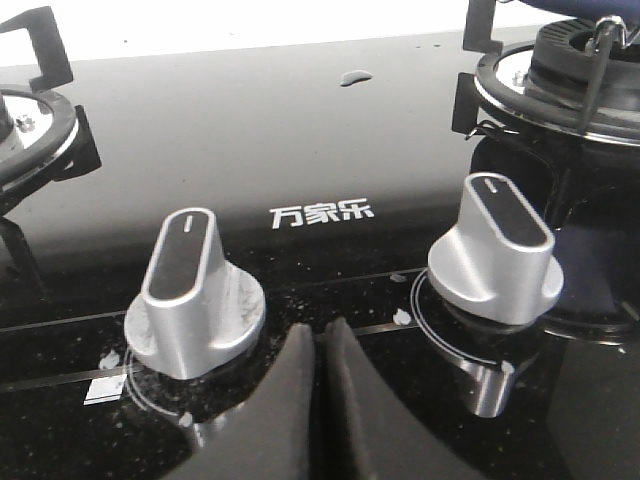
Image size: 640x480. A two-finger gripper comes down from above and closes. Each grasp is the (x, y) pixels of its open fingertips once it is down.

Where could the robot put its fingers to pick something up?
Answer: [[396, 268], [596, 307]]

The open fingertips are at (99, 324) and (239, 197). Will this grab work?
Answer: No

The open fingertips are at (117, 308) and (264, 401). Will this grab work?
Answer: Yes

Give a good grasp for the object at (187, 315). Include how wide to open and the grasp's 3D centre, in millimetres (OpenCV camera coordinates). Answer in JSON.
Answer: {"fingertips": [[118, 293], [314, 362]], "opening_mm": 76, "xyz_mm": [-36, 34, 158]}

